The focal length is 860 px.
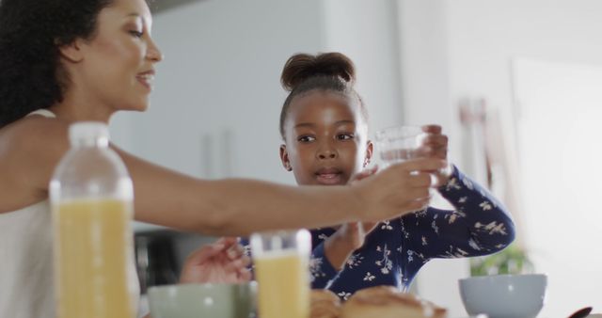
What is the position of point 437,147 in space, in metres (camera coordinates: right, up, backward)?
(0.19, 0.02, -1.23)

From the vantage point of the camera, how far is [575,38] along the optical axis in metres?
5.73

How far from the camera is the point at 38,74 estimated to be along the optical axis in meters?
1.46

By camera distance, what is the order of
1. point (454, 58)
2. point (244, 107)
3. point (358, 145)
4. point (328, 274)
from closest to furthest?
point (328, 274), point (358, 145), point (244, 107), point (454, 58)

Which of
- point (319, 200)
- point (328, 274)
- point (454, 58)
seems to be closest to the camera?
point (319, 200)

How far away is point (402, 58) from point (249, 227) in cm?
247

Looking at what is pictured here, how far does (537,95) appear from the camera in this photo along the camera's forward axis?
5512mm

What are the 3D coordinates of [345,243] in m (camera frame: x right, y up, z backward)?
(0.07, -0.13, -1.38)

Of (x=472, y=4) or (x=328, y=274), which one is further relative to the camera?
(x=472, y=4)

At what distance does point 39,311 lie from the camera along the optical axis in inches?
52.7

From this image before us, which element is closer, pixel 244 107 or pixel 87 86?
pixel 87 86

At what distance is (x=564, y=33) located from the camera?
5680 millimetres

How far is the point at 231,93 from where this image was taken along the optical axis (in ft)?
12.5

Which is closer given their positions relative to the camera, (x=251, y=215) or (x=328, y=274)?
(x=251, y=215)

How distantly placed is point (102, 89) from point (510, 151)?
4.16m

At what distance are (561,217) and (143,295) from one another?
9.71ft

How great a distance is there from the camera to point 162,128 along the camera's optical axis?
4078 millimetres

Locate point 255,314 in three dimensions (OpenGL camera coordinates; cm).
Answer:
(-6, -20, -113)

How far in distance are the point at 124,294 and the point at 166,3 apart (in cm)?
332

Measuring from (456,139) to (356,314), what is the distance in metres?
4.33

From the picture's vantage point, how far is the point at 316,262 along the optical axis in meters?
1.40

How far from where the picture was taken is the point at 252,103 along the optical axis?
3.73 m

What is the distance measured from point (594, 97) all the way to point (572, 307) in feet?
4.58
